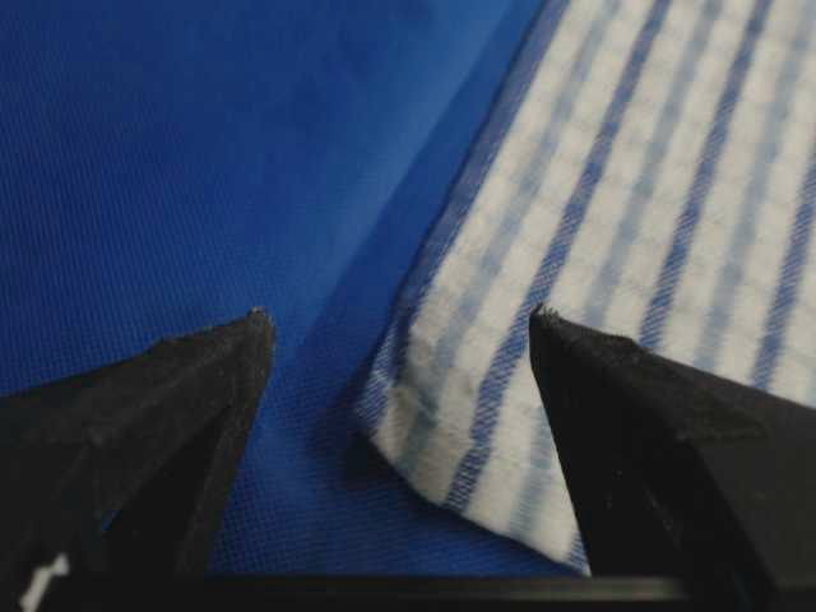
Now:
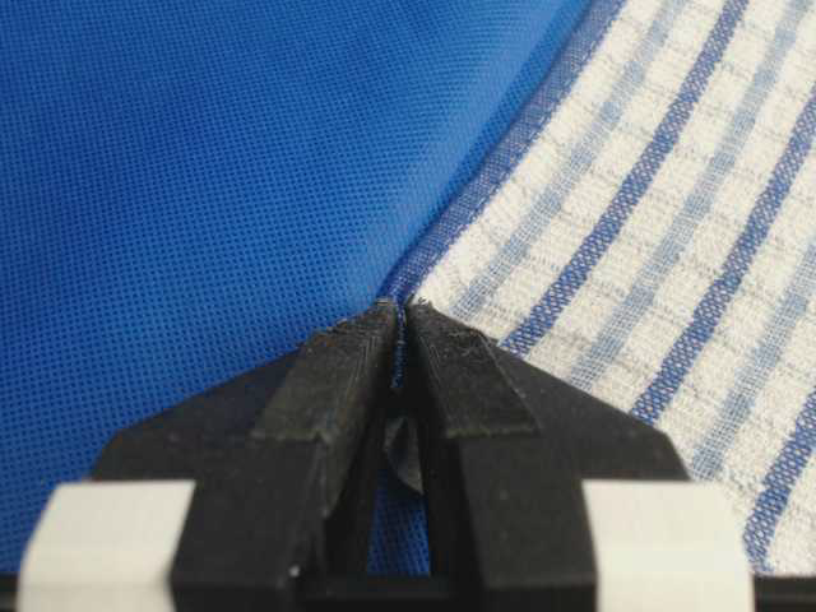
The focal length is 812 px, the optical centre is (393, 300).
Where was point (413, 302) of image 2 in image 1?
moved
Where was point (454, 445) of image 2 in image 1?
on the gripper
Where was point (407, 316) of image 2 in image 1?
moved
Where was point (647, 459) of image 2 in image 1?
on the gripper
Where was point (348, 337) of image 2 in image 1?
on the gripper
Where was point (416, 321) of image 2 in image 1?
on the gripper
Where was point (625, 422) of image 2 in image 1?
on the gripper
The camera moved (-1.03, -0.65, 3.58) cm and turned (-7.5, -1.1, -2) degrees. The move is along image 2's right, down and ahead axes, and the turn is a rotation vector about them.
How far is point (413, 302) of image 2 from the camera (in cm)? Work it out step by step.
Same point in image 1: it moved, so can't triangulate
Depth by eye ≈ 16.0 cm
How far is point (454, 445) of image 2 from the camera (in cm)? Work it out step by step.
Same point in image 1: it moves with the camera, so can't triangulate
Depth by eye ≈ 8.6 cm
